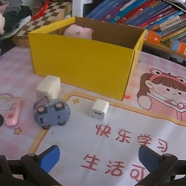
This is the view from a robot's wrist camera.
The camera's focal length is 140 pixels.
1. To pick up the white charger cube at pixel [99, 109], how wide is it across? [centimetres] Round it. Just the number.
3
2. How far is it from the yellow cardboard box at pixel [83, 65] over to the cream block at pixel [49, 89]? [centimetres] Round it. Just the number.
8
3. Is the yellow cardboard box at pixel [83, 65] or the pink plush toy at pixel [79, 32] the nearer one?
yellow cardboard box
